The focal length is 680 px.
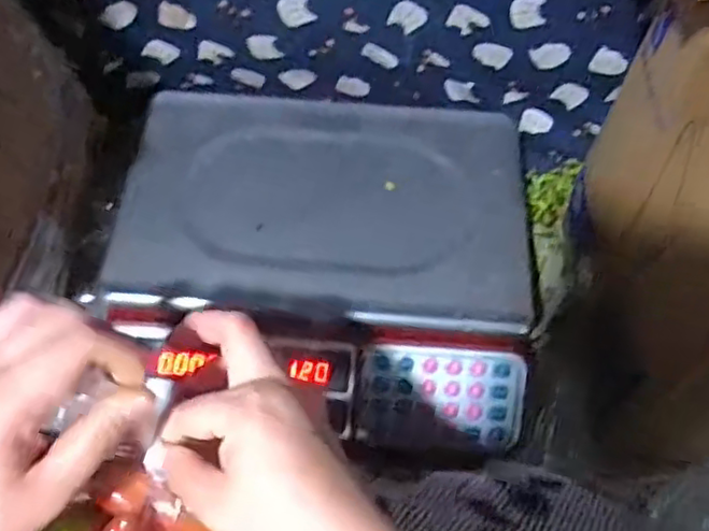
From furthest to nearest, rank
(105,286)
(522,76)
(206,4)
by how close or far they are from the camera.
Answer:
1. (522,76)
2. (206,4)
3. (105,286)

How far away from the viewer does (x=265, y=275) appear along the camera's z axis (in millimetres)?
544

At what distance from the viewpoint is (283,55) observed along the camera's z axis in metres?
0.63

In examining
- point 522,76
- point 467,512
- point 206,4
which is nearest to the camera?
point 467,512

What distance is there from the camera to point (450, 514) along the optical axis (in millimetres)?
413

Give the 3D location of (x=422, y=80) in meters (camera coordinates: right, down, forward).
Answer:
(0.064, -0.176, 0.651)

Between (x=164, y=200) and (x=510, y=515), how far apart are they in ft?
1.16

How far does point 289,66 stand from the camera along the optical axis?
64.5 cm

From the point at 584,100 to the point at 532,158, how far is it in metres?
0.08

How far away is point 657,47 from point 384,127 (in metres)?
0.24

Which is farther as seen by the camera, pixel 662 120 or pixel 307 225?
pixel 307 225

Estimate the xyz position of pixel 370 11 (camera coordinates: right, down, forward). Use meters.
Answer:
(0.014, -0.217, 0.583)

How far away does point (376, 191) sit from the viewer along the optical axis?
0.59 m

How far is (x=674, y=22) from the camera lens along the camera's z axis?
0.48 metres

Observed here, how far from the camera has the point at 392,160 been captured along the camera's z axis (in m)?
0.62

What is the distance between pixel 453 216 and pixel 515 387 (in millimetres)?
147

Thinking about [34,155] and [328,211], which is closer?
[34,155]

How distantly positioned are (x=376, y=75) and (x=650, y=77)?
0.804ft

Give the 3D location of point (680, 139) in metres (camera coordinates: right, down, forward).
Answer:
(0.213, -0.083, 0.458)

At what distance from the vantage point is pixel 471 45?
625 mm

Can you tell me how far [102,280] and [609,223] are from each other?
16.10 inches

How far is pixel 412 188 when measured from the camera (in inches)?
23.27
